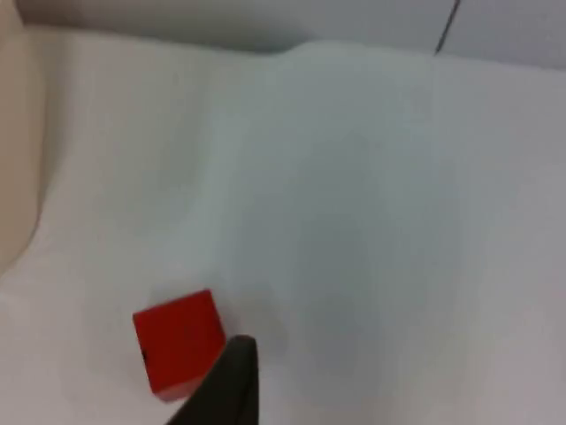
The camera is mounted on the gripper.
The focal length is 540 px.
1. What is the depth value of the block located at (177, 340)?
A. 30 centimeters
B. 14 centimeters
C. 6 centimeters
A. 30 centimeters
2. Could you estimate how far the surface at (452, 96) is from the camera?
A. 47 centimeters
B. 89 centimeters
A. 47 centimeters
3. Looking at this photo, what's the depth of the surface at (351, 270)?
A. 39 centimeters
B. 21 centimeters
A. 39 centimeters
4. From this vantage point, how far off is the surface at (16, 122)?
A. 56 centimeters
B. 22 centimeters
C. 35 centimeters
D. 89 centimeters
C. 35 centimeters
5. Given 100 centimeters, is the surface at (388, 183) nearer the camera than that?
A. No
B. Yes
B. Yes
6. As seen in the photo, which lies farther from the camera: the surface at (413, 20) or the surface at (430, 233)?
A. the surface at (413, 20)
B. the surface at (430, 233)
A. the surface at (413, 20)
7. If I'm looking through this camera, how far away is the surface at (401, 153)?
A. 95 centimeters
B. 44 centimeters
B. 44 centimeters
